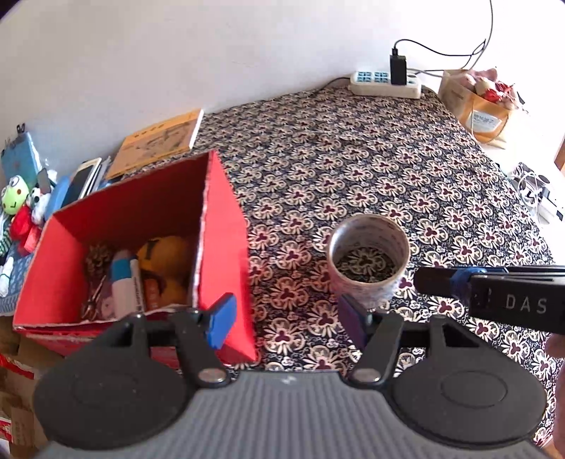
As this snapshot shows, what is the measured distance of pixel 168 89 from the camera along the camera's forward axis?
0.541 metres

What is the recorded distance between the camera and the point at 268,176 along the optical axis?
0.412m

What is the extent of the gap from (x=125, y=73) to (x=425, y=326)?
0.756 metres

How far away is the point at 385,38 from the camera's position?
19.04 inches

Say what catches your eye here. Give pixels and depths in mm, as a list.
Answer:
- orange book (159, 141): 546 mm
- pine cone (99, 257): 321 mm
- yellow plush (166, 257): 278 mm
- power strip (385, 83): 493 mm
- paper bag (476, 106): 444 mm
- open red box (123, 212): 301 mm

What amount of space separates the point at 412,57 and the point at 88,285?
0.865 m

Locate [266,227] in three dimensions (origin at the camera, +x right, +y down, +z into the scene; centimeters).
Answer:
(-3.3, -1.0, 35.1)

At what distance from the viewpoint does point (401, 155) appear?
0.389 metres

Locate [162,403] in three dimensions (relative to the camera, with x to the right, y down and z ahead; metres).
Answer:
(-0.030, 0.039, 0.046)

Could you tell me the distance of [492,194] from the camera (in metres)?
0.315

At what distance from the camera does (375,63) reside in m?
0.542

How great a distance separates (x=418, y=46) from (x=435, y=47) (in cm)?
5.6

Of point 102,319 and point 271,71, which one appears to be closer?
point 102,319

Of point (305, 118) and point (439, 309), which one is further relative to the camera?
point (305, 118)

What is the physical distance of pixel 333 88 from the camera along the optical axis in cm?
57.6

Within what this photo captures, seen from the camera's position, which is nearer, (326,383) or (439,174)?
(326,383)

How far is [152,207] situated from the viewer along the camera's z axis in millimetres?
304

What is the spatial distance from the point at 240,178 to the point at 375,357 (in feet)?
1.294
